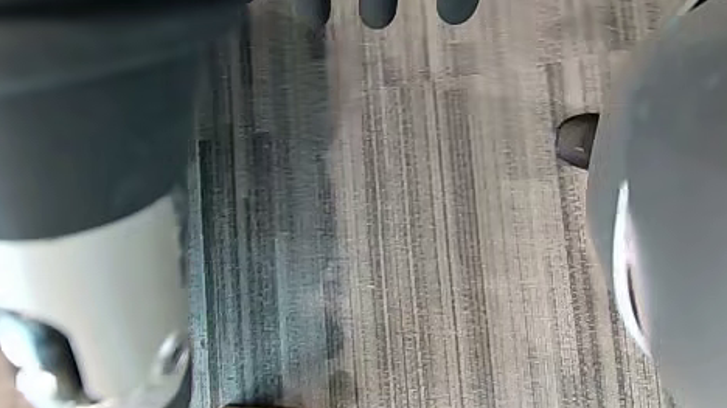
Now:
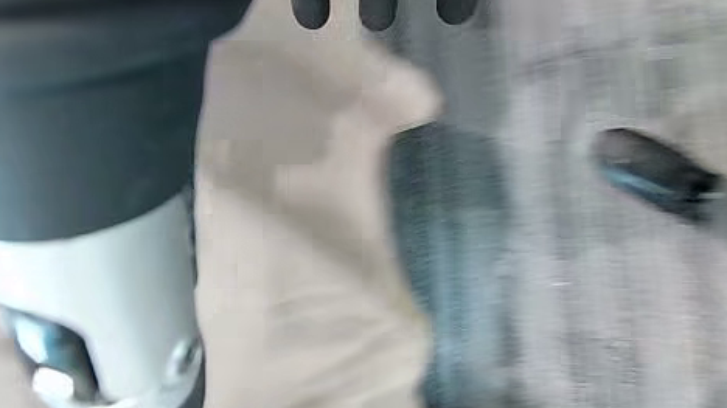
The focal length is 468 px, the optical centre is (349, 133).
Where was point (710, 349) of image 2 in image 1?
[483, 340]
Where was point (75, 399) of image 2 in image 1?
on the gripper
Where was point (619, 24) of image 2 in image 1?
[417, 61]
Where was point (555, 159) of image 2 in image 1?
[369, 179]
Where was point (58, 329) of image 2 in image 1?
on the gripper
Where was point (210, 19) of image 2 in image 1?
on the gripper
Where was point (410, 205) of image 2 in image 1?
[259, 221]
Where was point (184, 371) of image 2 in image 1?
on the gripper
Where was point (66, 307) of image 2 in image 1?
on the gripper
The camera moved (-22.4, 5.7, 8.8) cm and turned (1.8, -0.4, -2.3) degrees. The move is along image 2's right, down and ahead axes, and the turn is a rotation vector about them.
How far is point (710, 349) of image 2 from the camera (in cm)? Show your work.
In image 1: (483, 340)
Lens distortion: small
Without the rotation = (483, 340) rotated by (-1.8, 0.4, 2.3) degrees = (480, 364)
Shift in x = 480 - 710 = -230 px
Pixels from centre = 480 - 349 = 131 px
Depth = (focal length · move right - pixels from centre · move ahead) / shift = (468 · (-22.4) - 131 · 8.8) / (-230) = (-10483.2 - 1152.8) / (-230) = -11636 / (-230) = 50.6 cm
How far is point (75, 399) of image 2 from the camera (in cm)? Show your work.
In image 1: it moves with the camera, so can't triangulate
Estimated depth ≈ 7.0 cm
